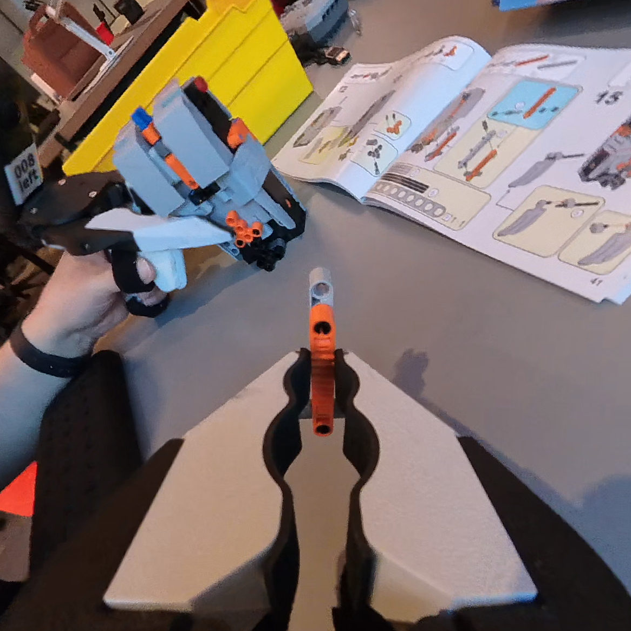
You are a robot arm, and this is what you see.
Query: Estimate how far from the lens the yellow bin at (219, 56) is.
Result: About 451 millimeters
Query: Compute the norm of the vector from pixel (610, 145) to the yellow bin at (219, 56).
Result: About 362 millimeters
Query: Estimate the true distance between pixel (193, 376) and pixel (500, 454).
Result: About 230 millimeters
Query: What's the camera's distance to pixel (500, 454)?
Result: About 152 millimeters
Query: Depth to pixel (454, 375), please.
Result: About 185 millimeters
Query: In terms of distance to the camera, which is greater: pixel (111, 76) or pixel (255, 145)?
Result: Pixel (111, 76)
Query: So how far away from us is pixel (322, 315) in this picture?
Result: About 133 millimeters
